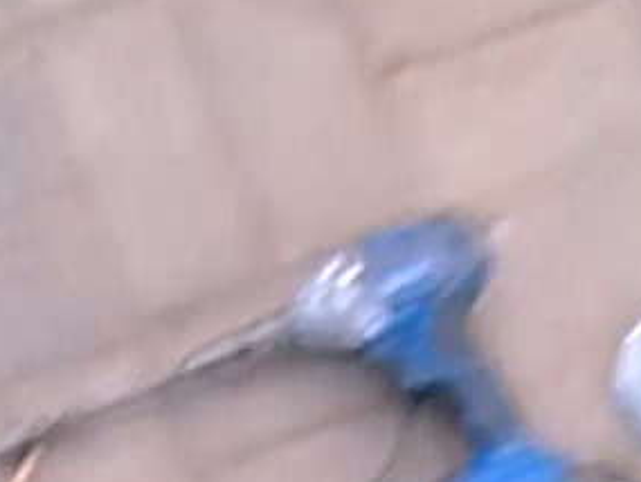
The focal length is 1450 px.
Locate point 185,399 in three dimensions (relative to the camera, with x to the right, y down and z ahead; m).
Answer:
(-0.084, 0.099, 0.895)

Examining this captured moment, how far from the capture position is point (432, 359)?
0.899 metres

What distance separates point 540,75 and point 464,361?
20.4 centimetres

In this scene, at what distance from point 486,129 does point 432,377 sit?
17.2cm

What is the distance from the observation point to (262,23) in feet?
3.053

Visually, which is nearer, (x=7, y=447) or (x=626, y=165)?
(x=7, y=447)

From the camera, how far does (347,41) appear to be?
939 mm

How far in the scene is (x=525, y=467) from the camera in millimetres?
894

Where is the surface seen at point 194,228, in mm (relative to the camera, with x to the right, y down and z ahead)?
(-81, -8, 931)

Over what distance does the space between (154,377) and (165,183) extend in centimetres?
12.5

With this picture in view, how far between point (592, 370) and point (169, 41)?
0.349m

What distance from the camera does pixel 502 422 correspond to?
91.9 centimetres

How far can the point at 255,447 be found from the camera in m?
0.911

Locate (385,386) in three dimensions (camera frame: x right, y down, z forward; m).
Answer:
(0.042, 0.093, 0.921)

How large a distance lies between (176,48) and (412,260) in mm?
203

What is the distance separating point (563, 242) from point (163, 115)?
276 millimetres

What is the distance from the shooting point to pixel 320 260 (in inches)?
36.53

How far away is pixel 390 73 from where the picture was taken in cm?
94.6

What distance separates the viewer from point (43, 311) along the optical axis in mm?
915
